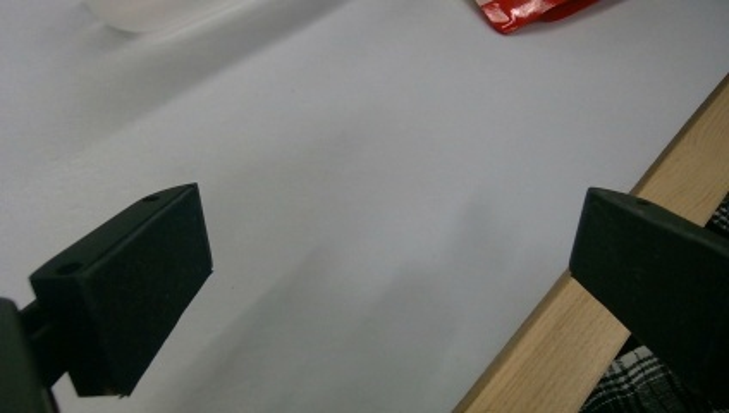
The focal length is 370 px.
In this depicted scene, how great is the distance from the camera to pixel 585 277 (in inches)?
3.27

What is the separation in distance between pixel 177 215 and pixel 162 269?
11 millimetres

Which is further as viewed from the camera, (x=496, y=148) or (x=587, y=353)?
(x=496, y=148)

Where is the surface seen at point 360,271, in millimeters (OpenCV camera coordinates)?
(-2, 22, 131)

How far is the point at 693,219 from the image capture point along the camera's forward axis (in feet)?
0.470

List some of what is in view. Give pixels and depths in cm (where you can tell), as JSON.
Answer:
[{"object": "white table", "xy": [344, 172], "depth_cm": 15.0}, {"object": "glossy red packet", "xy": [533, 11]}]

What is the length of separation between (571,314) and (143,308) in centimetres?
12.4

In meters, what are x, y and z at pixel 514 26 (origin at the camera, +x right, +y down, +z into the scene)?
(0.077, -0.092, 0.190)

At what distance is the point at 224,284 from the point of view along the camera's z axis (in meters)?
0.128

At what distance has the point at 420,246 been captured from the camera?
0.444ft

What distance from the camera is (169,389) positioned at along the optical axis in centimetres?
11.3

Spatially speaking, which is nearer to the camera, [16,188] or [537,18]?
[16,188]

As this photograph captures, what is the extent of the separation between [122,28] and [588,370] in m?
0.244

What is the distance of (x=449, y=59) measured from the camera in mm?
183

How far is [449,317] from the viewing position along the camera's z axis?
0.406 ft

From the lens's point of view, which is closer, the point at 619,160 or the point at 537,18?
the point at 619,160

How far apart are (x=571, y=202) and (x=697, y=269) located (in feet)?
0.297

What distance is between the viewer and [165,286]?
0.237ft
